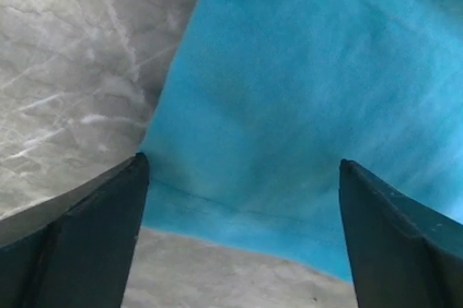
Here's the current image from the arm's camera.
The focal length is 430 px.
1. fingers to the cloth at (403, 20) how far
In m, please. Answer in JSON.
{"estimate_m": 0.07}
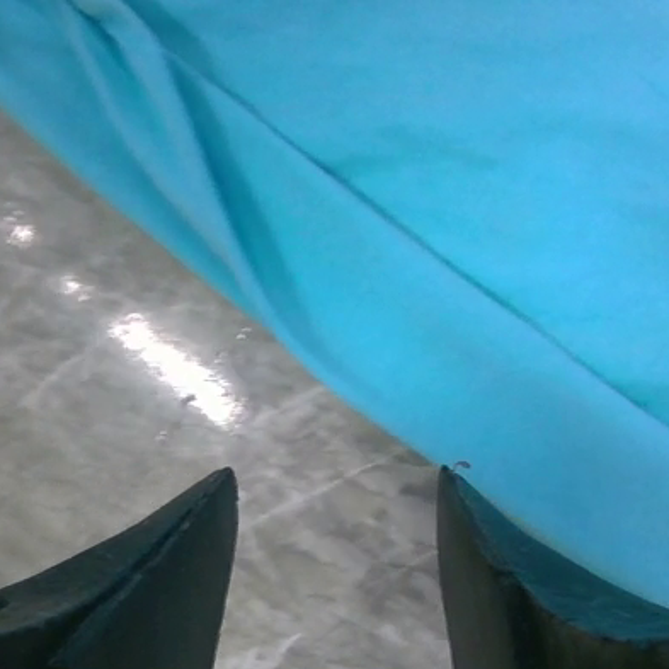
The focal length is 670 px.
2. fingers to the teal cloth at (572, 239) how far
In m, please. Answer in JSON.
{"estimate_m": 0.11}
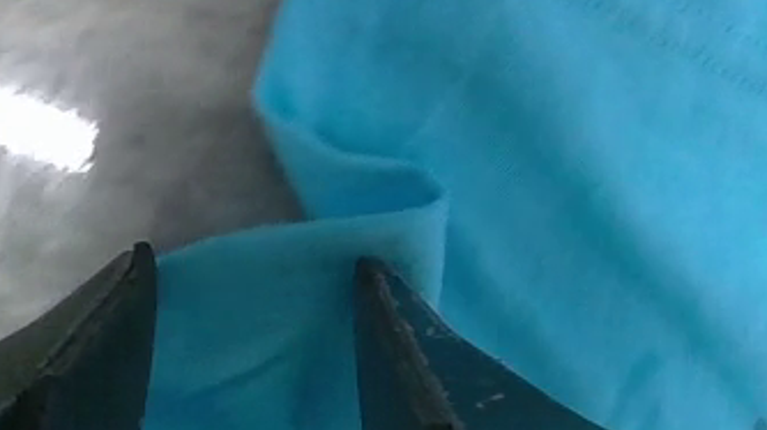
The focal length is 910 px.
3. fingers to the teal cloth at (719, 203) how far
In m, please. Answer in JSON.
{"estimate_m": 0.08}
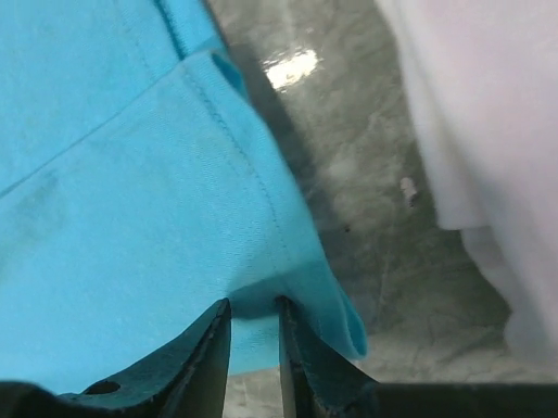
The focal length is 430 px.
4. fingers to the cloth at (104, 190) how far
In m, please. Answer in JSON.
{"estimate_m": 0.07}
